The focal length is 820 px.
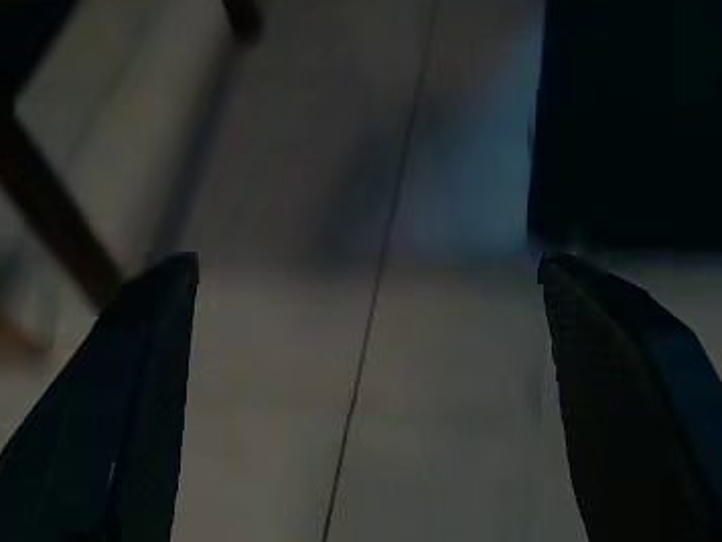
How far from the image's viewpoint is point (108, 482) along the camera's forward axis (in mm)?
72

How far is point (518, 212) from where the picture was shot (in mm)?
1025

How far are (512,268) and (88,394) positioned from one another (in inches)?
36.18

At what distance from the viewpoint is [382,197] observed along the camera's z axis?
3.564 feet

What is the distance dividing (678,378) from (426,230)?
957mm

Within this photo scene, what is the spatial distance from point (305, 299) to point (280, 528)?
0.903ft

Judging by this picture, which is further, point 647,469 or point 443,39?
point 443,39

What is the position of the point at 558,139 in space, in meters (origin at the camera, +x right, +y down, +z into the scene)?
(0.255, -0.174, 1.084)

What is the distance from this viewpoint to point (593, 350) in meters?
0.100

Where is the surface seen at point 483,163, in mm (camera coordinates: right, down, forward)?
(159, -143, 1086)

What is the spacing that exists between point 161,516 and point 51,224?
2.732 feet

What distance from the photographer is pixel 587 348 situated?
0.101 meters

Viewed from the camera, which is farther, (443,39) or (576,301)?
(443,39)

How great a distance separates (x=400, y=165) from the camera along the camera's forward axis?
111.6 cm

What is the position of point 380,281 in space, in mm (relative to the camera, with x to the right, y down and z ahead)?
(21, 10, 1004)

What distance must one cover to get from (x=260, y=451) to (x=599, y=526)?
831 mm

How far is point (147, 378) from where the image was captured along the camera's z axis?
82mm

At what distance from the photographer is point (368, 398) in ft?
3.002

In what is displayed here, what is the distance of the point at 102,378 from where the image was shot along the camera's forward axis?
0.264 ft

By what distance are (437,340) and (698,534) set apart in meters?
0.867
